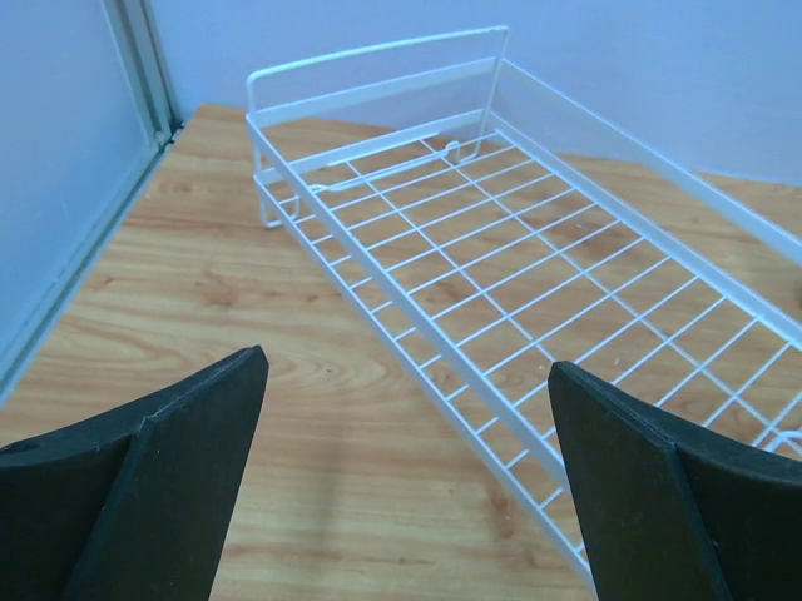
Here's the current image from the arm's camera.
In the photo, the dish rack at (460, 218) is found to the right of the gripper.
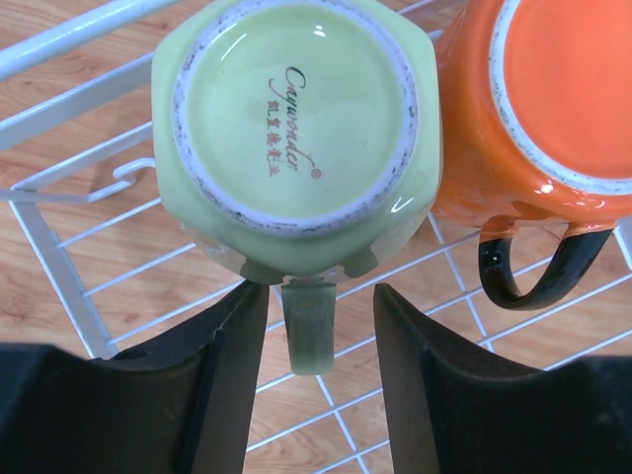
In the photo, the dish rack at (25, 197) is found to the left of the gripper.
